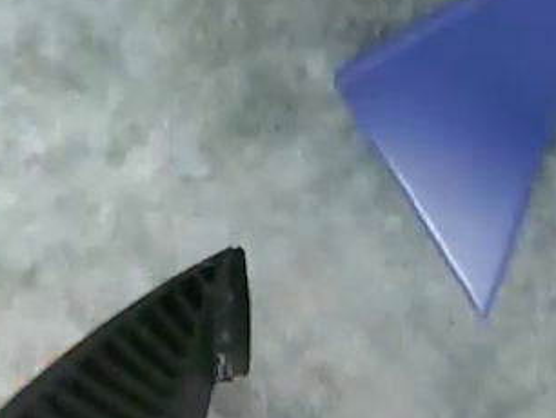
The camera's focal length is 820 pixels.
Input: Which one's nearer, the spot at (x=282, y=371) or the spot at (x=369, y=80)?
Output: Between the spot at (x=282, y=371) and the spot at (x=369, y=80), the one that comes first in depth is the spot at (x=369, y=80).
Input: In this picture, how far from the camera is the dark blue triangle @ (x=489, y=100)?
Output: Measured from the camera, the dark blue triangle @ (x=489, y=100) is 12.6 cm away.
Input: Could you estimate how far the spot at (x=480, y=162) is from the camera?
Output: In camera coordinates, the spot at (x=480, y=162) has a depth of 13.0 cm.
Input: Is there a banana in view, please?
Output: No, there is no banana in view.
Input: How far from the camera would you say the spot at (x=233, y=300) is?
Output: The spot at (x=233, y=300) lies at roughly 12.0 cm from the camera.
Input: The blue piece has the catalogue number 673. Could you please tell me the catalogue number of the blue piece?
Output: Catalogue number 673
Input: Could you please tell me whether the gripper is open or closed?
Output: Only one black finger is clearly in view, so I can't tell for certain whether the gripper is open or closed.
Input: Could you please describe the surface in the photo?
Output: A mottled grey surface
